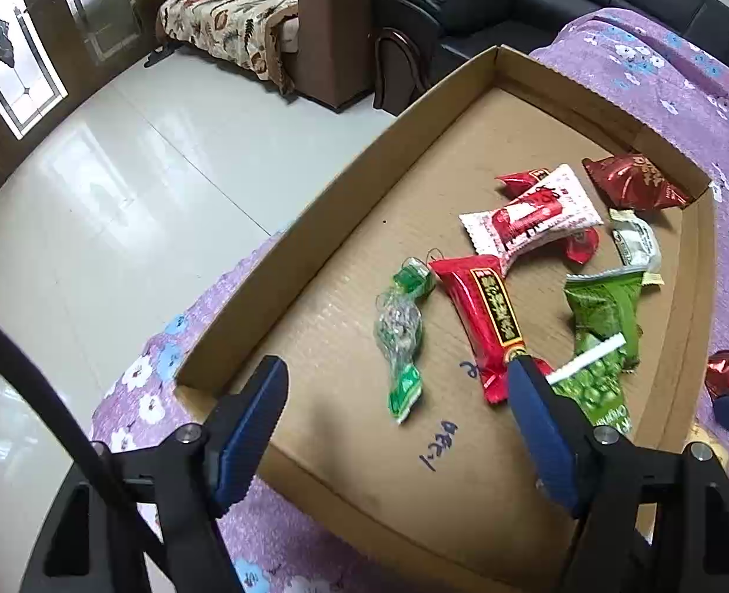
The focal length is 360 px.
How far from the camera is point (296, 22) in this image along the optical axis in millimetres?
1019

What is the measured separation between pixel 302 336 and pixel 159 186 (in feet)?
4.74

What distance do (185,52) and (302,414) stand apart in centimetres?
252.0

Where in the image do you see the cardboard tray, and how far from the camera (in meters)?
(335, 193), 0.160 meters

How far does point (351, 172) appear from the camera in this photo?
16.3 centimetres

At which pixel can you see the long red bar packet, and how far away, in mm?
(488, 322), 146 mm

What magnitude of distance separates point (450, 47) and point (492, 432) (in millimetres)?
1109

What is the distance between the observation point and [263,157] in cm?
126.6

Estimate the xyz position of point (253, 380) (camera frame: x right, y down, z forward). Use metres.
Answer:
(-0.033, 0.025, 0.101)

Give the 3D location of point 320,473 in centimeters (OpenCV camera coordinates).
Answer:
(-2.0, 7.7, 14.4)

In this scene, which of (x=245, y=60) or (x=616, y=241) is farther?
(x=245, y=60)

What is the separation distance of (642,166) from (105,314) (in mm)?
1427

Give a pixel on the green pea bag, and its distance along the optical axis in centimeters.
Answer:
[597, 393], 11.9 centimeters

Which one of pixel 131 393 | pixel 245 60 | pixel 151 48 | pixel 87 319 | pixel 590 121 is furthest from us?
pixel 151 48

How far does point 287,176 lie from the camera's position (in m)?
1.22

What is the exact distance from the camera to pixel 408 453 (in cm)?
14.6

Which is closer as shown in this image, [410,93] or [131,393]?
[131,393]

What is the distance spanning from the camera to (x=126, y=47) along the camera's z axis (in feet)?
5.53

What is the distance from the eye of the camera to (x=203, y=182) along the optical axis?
4.084 feet

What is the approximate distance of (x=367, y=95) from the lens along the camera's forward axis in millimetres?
1376
